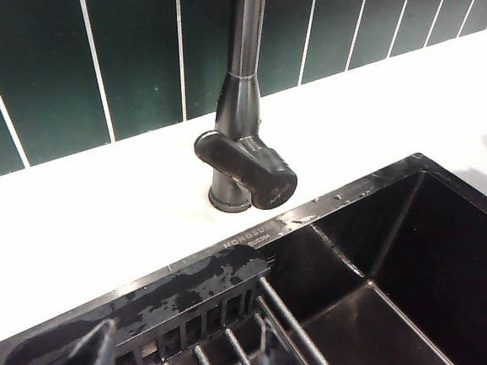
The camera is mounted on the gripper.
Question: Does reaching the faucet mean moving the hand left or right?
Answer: The faucet? right.

